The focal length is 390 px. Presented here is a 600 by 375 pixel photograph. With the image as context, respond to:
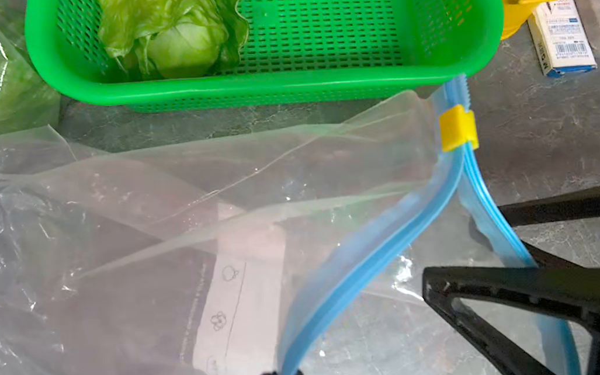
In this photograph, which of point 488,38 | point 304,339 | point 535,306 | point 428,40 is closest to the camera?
point 304,339

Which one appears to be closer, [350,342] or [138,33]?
[138,33]

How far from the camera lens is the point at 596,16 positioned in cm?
41.2

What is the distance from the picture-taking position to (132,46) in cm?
28.9

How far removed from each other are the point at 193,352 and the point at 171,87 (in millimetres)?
197

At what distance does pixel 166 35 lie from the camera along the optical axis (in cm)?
29.8

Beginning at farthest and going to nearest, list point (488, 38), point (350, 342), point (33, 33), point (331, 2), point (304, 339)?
point (331, 2)
point (350, 342)
point (488, 38)
point (33, 33)
point (304, 339)

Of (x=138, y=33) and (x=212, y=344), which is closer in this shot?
(x=138, y=33)

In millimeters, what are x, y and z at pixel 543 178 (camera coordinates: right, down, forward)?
(236, -9, 398)

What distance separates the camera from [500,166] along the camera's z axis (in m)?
0.397

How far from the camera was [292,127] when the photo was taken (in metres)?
0.386

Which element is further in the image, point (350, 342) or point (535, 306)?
point (350, 342)

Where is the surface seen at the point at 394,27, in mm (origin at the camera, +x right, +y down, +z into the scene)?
(99, -161, 421)

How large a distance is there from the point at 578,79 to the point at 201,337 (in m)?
0.450

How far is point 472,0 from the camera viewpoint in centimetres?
33.5

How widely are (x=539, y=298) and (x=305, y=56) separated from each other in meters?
0.313

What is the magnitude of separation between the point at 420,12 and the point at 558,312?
0.340 metres

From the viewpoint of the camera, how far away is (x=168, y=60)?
0.317m

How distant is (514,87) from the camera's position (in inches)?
16.59

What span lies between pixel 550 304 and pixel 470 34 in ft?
0.831

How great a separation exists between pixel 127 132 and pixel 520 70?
41.1 cm

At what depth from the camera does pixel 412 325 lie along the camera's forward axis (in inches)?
13.83

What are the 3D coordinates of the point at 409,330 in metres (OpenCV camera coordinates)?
(0.093, 0.114, 0.350)
